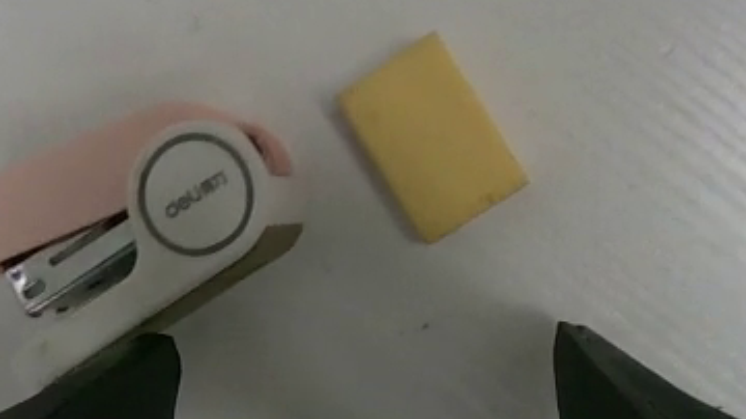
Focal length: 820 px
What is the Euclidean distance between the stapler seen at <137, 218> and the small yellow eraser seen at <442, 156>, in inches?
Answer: 2.1 in
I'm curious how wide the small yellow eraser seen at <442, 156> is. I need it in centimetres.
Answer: 2.2 cm
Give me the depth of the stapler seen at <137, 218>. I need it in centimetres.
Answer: 14.2 cm
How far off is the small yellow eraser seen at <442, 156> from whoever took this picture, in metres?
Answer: 0.146 m
